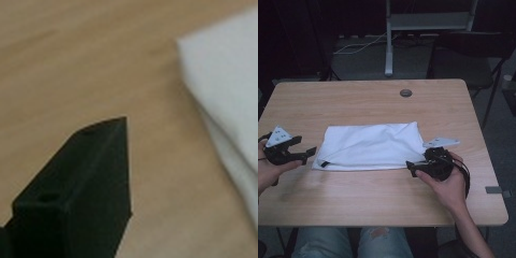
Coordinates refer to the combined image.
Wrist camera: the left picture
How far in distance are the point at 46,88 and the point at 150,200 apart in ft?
0.298

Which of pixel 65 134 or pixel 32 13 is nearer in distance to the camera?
pixel 65 134

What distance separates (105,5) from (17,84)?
0.243 ft

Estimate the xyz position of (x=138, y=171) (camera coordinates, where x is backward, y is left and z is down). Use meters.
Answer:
(-0.195, -0.005, 0.018)

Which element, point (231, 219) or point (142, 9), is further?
point (142, 9)

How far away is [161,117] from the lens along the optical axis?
0.212 metres

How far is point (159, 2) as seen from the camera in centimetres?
27.1

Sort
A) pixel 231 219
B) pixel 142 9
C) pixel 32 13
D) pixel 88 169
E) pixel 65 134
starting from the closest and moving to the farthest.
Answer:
pixel 88 169 < pixel 231 219 < pixel 65 134 < pixel 142 9 < pixel 32 13

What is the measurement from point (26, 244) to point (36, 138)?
0.496ft

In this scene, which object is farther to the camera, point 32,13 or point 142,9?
point 32,13

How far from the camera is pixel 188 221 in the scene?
174 mm

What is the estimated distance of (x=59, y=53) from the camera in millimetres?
260

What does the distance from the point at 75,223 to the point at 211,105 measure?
14.0cm

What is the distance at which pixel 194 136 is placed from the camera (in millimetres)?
200

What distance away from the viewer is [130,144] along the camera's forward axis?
0.676ft

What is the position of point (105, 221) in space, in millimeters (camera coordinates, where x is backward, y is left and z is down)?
(-90, 4, 18)

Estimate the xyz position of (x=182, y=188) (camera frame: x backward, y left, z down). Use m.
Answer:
(-0.185, -0.022, 0.024)

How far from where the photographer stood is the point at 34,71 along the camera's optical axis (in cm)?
25.3

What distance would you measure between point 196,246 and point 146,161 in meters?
0.046

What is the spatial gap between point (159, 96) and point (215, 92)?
2.8 cm

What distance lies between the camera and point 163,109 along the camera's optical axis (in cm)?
21.5

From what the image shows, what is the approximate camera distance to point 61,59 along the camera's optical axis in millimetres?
256

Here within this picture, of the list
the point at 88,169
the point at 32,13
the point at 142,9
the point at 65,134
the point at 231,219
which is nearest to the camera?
the point at 88,169
